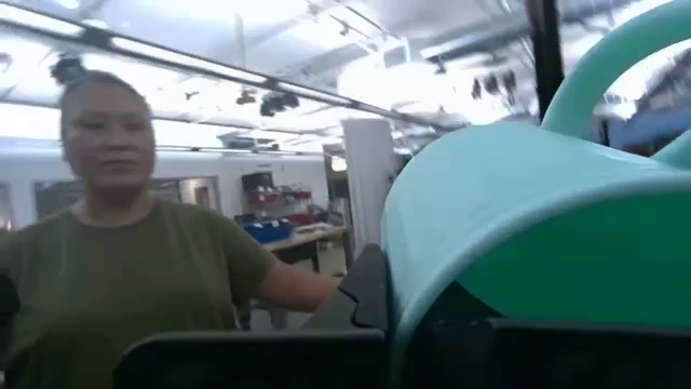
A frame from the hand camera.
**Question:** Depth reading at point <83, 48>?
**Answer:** approx. 10.2 ft

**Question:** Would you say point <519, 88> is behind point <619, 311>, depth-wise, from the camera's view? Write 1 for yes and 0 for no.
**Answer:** 1

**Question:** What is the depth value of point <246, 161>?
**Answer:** approx. 13.7 ft

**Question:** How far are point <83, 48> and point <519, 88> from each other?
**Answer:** approx. 14.2 ft

